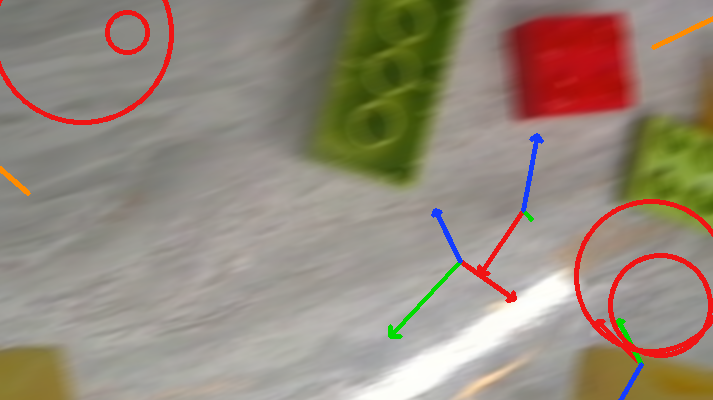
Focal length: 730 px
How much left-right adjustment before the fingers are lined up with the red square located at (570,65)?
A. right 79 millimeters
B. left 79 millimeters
A
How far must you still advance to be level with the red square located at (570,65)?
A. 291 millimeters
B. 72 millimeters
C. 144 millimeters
C
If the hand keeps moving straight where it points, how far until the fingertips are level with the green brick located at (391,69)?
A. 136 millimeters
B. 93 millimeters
A
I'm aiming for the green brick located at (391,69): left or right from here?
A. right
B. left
A
